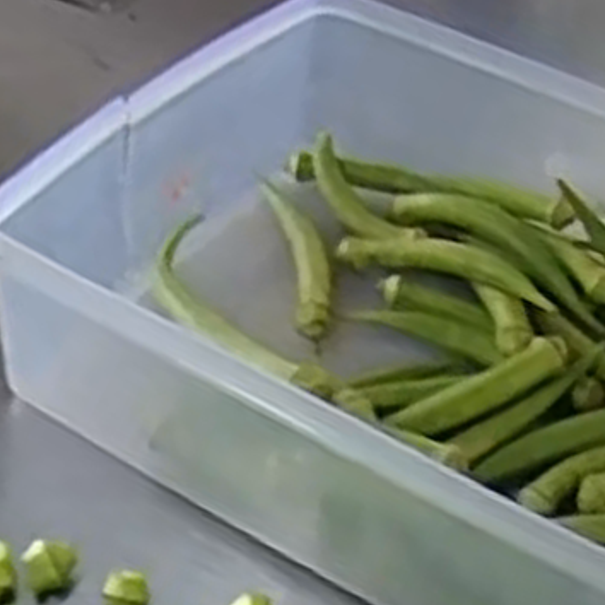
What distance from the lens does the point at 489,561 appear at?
500mm

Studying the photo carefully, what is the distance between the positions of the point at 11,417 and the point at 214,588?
5.11 inches

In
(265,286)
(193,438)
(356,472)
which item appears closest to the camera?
(356,472)

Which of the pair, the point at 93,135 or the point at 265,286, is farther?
the point at 265,286

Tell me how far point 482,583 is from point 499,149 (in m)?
0.301

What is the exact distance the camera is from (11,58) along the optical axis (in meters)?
0.866

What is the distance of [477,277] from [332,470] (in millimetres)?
198

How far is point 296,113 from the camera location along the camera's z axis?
0.786 metres

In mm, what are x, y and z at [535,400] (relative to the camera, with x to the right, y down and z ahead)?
(108, 46, 624)

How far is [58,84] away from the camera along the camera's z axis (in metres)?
0.839

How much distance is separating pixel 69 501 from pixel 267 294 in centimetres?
15.6

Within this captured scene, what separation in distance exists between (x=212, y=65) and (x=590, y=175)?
0.211 m

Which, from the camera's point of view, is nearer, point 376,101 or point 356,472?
point 356,472

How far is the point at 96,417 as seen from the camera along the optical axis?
609 mm

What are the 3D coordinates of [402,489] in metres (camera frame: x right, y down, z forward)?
(0.037, 0.068, 0.500)

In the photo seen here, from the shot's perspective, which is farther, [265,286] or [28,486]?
[265,286]

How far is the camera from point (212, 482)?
58.3 cm

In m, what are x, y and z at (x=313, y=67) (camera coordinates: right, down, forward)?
(0.006, -0.135, 0.768)

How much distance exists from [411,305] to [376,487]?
0.190 meters

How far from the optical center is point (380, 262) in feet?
2.333

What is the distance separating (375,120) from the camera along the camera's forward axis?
0.778m

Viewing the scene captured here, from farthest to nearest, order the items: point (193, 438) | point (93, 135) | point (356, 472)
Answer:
point (93, 135)
point (193, 438)
point (356, 472)

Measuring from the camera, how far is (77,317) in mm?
562
